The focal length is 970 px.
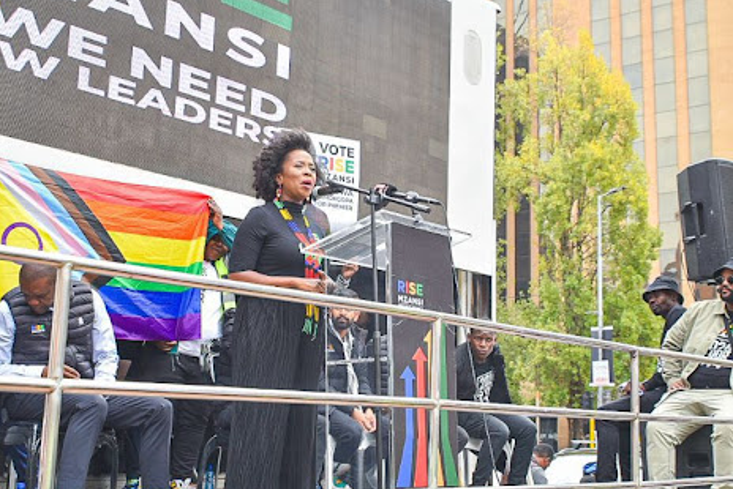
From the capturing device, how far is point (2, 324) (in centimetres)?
493

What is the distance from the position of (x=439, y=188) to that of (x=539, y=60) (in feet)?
53.1

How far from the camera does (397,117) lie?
38.4 ft

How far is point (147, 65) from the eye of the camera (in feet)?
29.0

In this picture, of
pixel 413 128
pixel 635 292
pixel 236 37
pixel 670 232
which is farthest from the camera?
pixel 670 232

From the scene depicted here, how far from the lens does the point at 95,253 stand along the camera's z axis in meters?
7.21

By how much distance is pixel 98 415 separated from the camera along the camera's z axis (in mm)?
4356

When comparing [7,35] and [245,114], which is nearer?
[7,35]

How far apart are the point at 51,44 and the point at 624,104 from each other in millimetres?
20835

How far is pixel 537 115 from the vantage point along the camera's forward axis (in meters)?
27.6

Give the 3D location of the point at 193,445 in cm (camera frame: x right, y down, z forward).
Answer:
(-99, 115, 548)

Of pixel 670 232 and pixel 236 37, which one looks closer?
pixel 236 37

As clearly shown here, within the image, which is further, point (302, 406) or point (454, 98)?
point (454, 98)

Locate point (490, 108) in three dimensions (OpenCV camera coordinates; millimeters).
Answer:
(1665, -1847, 13157)

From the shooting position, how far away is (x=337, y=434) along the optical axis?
396 cm

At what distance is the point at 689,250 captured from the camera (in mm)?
8069

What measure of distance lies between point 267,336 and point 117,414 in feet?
3.57

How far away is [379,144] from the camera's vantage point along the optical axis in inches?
448

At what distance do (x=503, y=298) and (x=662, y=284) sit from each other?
2951 centimetres

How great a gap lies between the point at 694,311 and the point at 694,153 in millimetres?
37845

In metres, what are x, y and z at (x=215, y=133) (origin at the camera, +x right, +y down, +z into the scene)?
(-1.49, -1.10, 9.43)

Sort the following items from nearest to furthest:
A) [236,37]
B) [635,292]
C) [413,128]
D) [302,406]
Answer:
[302,406]
[236,37]
[413,128]
[635,292]

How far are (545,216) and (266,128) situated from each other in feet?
56.9
